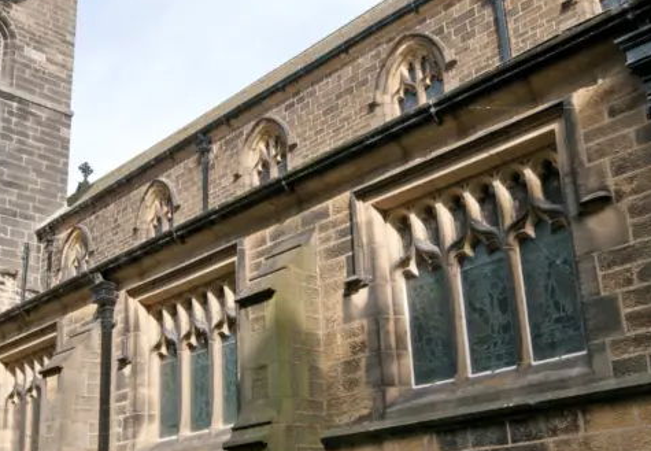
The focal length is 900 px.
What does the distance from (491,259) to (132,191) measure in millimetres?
14407

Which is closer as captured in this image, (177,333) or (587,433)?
(587,433)

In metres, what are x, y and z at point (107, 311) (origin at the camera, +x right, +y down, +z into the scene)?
(-2.89, 1.14, 11.91)

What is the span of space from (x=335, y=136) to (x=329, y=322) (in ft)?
25.6

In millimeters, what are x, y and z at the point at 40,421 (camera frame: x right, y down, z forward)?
(-4148, 2835, 13113)

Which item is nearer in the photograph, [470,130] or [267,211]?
[470,130]

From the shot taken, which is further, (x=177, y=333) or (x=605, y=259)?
(x=177, y=333)

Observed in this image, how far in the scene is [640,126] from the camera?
686cm

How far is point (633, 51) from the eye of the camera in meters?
6.86

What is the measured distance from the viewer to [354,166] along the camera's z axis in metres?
8.93

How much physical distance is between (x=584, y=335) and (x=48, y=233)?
19.9 metres

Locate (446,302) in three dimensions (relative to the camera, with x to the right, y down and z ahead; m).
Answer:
(1.08, 0.68, 8.15)

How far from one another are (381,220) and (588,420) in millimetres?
2971

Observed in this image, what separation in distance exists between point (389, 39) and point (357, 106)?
1338 mm

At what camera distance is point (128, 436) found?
11.2 meters

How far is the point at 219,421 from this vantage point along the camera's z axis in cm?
1019

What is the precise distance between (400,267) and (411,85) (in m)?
7.47

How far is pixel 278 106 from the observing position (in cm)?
1762

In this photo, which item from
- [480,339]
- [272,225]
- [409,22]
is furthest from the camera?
[409,22]

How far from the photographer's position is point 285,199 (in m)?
9.68

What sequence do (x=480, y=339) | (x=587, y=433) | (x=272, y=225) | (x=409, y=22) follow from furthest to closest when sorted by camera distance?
(x=409, y=22), (x=272, y=225), (x=480, y=339), (x=587, y=433)

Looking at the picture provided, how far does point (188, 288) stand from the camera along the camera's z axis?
36.2 ft

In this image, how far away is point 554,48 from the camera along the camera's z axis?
7366mm
